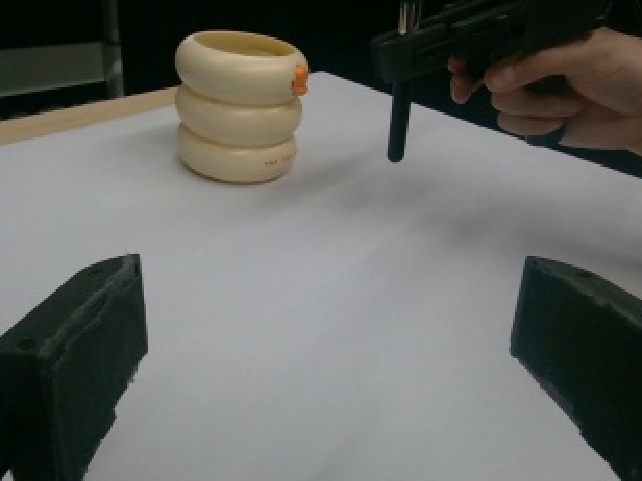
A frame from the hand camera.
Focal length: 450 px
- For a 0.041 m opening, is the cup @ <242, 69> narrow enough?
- no
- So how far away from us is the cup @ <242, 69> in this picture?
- 0.315 m
